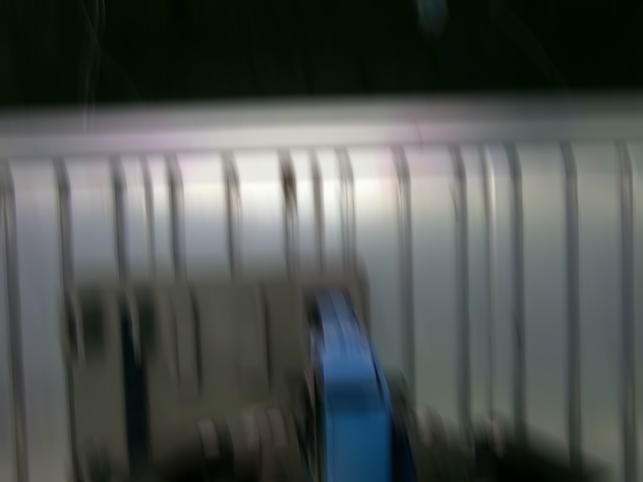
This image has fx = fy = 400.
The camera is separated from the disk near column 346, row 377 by 13cm.
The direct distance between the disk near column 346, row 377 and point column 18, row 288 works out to 27cm.
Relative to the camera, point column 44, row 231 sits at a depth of 28cm.
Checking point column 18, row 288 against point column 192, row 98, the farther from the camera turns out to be point column 192, row 98.
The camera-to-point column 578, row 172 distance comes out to 28cm.
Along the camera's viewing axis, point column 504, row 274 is 28cm out.
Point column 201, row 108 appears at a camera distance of 113cm.
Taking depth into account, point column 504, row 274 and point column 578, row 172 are 9cm apart.
